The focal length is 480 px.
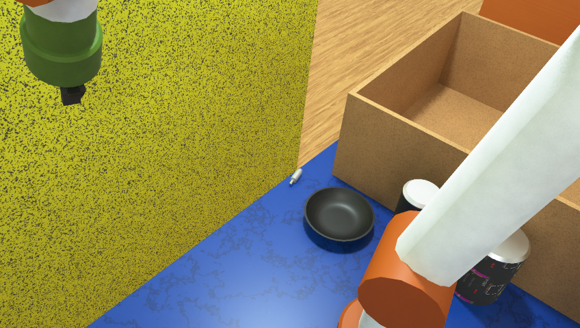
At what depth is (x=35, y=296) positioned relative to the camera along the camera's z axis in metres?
1.003

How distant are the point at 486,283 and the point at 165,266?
3.106 ft

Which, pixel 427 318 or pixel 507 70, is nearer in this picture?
pixel 427 318

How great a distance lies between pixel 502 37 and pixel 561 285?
487mm

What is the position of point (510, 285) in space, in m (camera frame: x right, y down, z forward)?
(0.316, 0.175, 0.682)

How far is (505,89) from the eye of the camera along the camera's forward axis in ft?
3.129

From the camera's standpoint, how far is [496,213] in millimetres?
351

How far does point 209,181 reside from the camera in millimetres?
1279

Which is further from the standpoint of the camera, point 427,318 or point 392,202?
point 392,202

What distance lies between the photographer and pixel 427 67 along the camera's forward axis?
924mm

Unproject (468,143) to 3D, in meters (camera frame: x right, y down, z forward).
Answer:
(0.337, -0.038, 0.900)

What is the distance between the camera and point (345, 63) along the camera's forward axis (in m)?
2.705

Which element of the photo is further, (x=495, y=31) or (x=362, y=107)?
(x=495, y=31)

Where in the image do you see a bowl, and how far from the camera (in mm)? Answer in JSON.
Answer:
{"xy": [339, 214], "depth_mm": 747}

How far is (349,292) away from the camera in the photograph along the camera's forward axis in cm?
65.3

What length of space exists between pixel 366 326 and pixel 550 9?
0.892m

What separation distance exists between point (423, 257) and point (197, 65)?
73.2cm

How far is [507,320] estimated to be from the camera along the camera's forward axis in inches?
25.29
